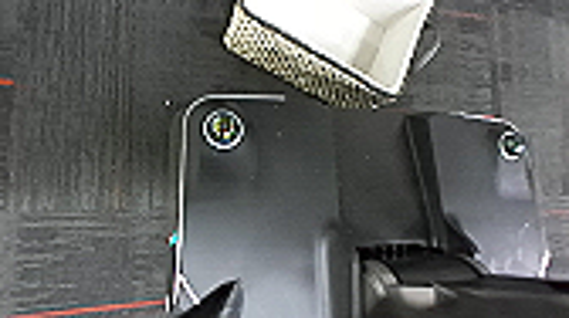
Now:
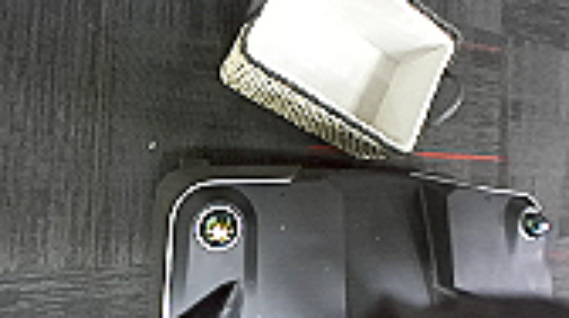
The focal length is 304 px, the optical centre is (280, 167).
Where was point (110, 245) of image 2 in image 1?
[133, 190]
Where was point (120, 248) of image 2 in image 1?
[142, 193]
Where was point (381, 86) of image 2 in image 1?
[370, 49]
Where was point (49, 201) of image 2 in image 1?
[80, 150]
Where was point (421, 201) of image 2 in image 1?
[408, 132]
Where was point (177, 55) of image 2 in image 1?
[186, 26]
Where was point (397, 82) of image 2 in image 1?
[384, 43]
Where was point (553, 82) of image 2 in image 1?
[542, 46]
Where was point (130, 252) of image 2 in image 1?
[151, 196]
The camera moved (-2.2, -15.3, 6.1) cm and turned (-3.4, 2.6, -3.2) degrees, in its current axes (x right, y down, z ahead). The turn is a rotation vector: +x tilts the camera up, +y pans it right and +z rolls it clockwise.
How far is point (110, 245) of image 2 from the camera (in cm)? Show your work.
Same point in image 1: (133, 190)
Lens distortion: small
Without the rotation = (133, 190) rotated by (3.4, -2.6, 3.2) degrees = (115, 163)
Disparity in y = 163 - 245 = -82 px
Pixels from centre = 163 - 167 = -4 px
Depth = (focal length * move down - pixels from centre * move ahead) / disparity = (304 * (-15.3) - (-4) * 6.1) / (-82) = (-4651.2 - (-24.4)) / (-82) = -4626.8 / (-82) = 56.4 cm
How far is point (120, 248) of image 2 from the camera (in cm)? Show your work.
Same point in image 1: (142, 193)
Lens distortion: small
Without the rotation = (142, 193) rotated by (3.4, -2.6, 3.2) degrees = (125, 167)
Disparity in y = 167 - 248 = -81 px
Pixels from centre = 167 - 167 = 0 px
Depth = (focal length * move down - pixels from centre * move ahead) / disparity = (304 * (-15.3) - 0 * 6.1) / (-81) = (-4651.2 - 0) / (-81) = -4651.2 / (-81) = 57.4 cm
